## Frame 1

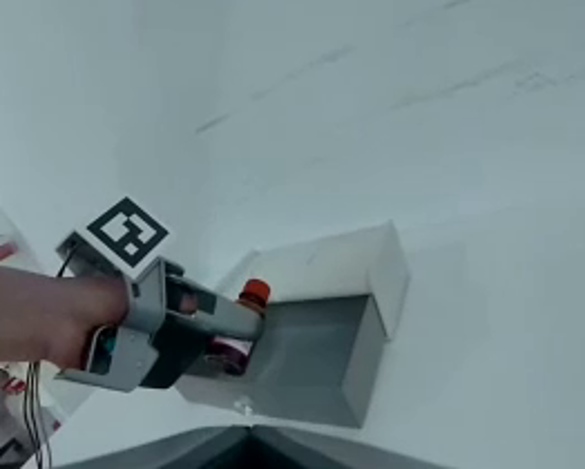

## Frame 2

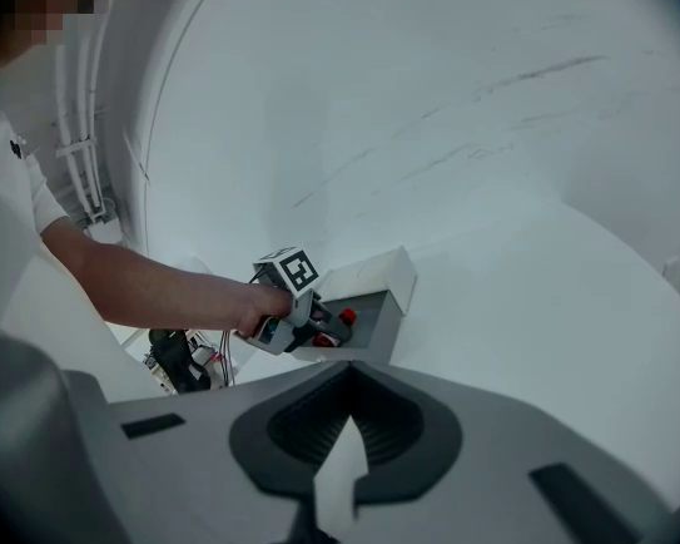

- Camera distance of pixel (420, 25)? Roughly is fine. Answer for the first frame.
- 0.41 metres from the camera.
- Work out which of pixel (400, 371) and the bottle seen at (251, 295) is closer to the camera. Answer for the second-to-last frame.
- Pixel (400, 371), by the look of it.
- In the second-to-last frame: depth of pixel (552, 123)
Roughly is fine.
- Maybe 0.40 metres.
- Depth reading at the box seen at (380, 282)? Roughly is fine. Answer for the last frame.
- Somewhere near 0.33 metres.
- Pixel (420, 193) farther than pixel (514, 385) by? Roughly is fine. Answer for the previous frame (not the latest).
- I'd say 0.28 metres.
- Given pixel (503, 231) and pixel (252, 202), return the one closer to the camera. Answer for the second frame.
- It looks like pixel (503, 231) is nearer.
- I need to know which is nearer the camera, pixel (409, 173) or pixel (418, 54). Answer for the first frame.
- Pretty sure it's pixel (418, 54).
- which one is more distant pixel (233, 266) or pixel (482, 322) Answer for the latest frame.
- Farther: pixel (233, 266)
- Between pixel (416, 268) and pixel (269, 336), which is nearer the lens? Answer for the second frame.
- Looks like pixel (269, 336).
